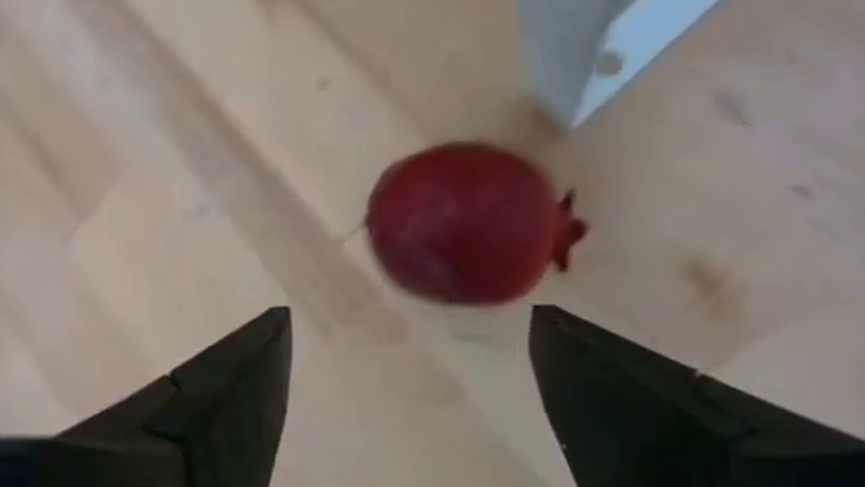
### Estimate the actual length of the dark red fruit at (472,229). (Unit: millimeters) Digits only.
58

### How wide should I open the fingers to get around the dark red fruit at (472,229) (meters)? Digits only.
0.038

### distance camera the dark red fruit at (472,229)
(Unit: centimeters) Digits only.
12.3

